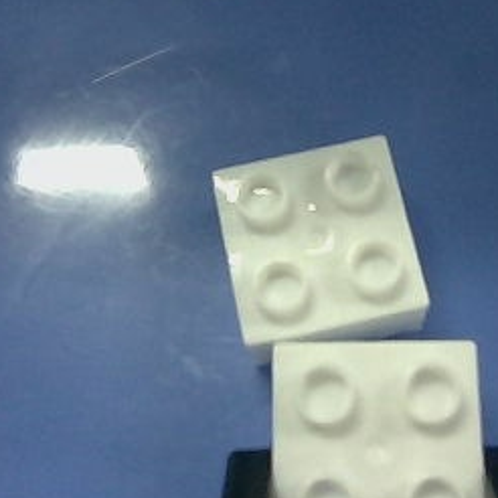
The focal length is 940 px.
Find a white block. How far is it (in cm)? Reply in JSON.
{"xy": [377, 442], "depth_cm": 14.2}
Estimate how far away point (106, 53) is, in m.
0.198
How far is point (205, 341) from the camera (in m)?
0.175
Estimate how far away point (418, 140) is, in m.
0.188
